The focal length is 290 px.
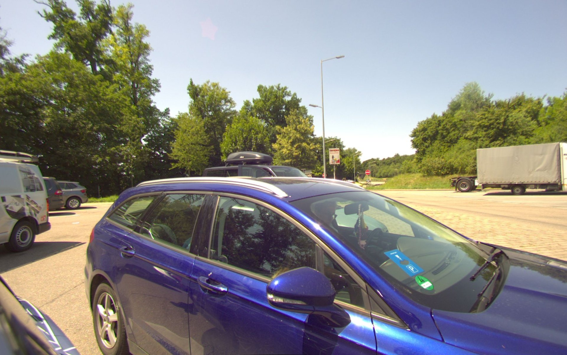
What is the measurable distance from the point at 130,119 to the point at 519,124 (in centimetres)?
4302

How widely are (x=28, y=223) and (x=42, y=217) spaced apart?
44 centimetres

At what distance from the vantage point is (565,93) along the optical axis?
115 feet

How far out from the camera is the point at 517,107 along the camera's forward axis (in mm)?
40472

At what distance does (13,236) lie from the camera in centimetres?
612

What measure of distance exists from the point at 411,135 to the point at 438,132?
4487 millimetres

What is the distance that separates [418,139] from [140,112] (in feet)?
134

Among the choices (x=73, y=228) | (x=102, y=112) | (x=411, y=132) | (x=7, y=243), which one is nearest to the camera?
(x=7, y=243)

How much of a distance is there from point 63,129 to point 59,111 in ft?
9.52

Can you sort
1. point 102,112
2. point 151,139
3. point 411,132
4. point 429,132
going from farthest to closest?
point 411,132 → point 429,132 → point 151,139 → point 102,112

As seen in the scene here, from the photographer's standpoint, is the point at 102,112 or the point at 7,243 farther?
the point at 102,112

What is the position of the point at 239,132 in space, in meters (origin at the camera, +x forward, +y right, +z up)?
(35.09, -4.71, 5.11)

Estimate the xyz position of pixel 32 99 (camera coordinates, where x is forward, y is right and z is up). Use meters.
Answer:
(23.89, -20.01, 6.02)

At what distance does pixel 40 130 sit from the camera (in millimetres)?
23050

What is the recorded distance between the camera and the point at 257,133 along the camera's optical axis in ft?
117

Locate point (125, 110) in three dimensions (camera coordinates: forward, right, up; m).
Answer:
(29.98, -15.60, 6.55)

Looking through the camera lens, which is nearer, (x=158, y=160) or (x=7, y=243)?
(x=7, y=243)

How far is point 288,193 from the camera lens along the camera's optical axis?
100 inches

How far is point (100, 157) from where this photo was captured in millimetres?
25248

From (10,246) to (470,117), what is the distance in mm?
51131

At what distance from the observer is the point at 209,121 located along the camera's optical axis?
43.8 metres

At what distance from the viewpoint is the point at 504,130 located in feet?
113

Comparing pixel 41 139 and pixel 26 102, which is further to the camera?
pixel 41 139
